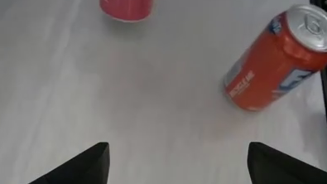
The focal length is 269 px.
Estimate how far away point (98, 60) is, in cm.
32.2
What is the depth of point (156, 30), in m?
0.359
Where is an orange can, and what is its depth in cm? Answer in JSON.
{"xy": [280, 59], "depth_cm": 24.4}
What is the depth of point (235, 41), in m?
0.379
